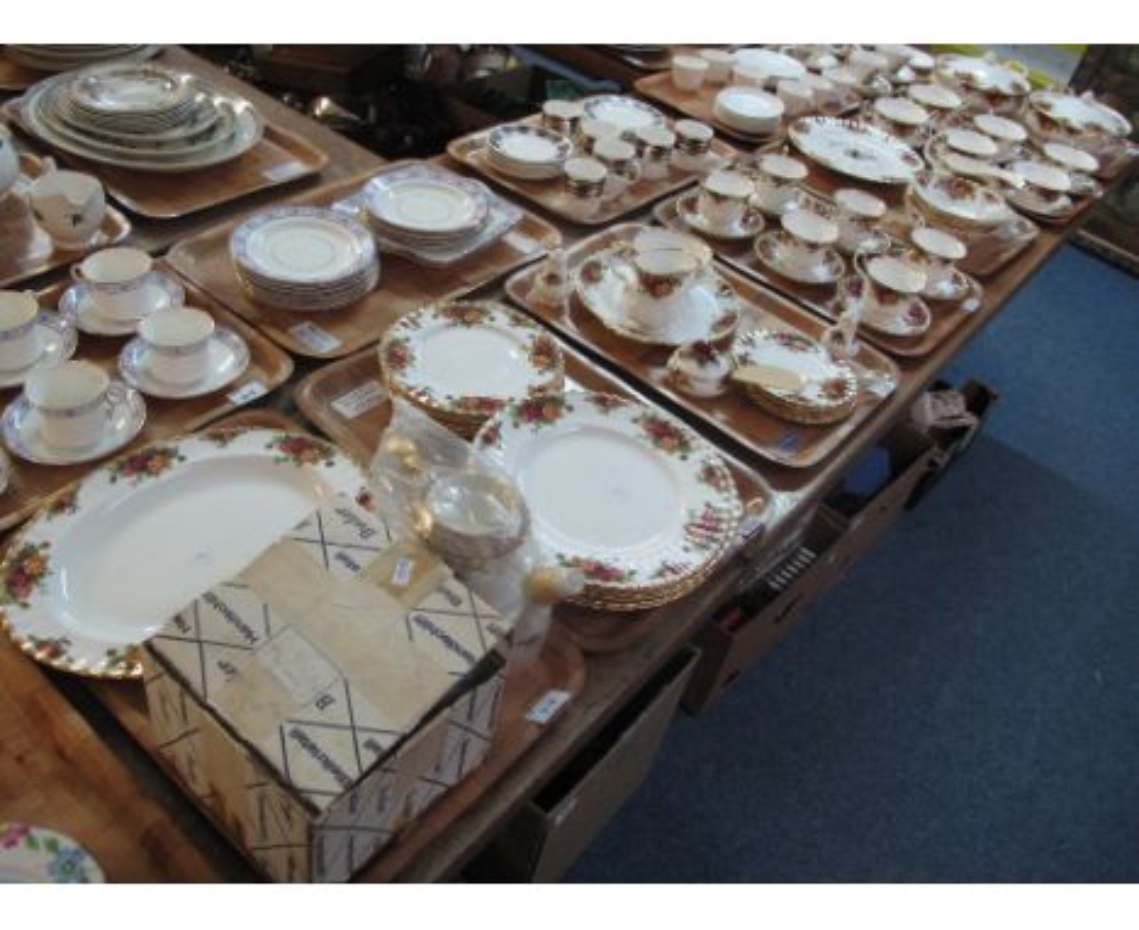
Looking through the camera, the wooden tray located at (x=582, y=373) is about 62in away.
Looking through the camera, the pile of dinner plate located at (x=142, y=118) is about 69in away.
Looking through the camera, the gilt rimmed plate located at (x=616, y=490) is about 56in away.
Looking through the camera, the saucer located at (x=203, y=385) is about 57in away.
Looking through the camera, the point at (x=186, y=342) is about 57in away.
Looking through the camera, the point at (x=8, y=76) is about 76in away.
